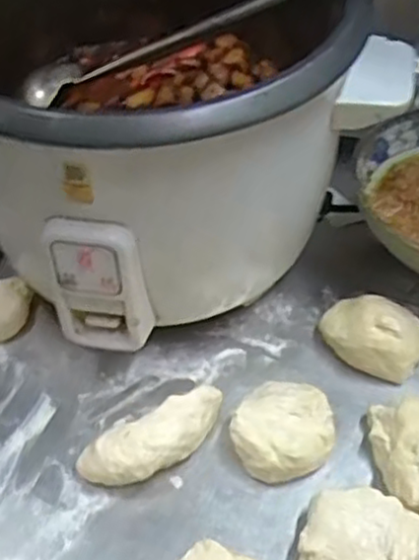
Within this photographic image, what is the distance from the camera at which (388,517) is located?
482 millimetres

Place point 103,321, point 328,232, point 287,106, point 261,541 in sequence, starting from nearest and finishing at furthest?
1. point 287,106
2. point 261,541
3. point 103,321
4. point 328,232

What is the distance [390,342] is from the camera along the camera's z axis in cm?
57.3

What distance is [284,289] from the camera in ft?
2.158

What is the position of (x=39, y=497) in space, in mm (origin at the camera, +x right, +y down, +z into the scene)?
(-124, 159, 518)

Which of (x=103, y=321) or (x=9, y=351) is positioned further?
(x=9, y=351)

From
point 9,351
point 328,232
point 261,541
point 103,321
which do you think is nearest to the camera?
point 261,541

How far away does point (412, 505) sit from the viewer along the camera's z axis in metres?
0.494

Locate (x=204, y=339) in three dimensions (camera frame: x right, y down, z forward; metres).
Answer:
(-0.004, 0.051, 0.616)

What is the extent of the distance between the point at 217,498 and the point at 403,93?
1.062ft

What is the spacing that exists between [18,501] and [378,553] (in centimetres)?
25.4

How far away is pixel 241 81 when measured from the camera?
0.623 metres

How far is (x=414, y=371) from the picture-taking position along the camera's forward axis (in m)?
0.589

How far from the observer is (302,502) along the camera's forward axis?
518 mm

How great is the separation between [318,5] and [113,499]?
1.291 feet

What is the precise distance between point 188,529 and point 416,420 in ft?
0.594

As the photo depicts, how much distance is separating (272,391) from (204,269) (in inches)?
4.34

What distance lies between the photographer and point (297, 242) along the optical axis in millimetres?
623

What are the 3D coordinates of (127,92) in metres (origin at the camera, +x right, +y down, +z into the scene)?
(-0.073, -0.167, 0.642)

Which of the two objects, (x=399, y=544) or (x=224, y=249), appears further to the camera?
(x=224, y=249)

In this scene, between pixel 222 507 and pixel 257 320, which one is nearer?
pixel 222 507

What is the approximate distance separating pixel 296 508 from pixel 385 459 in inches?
2.86

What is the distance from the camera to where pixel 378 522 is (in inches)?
18.74
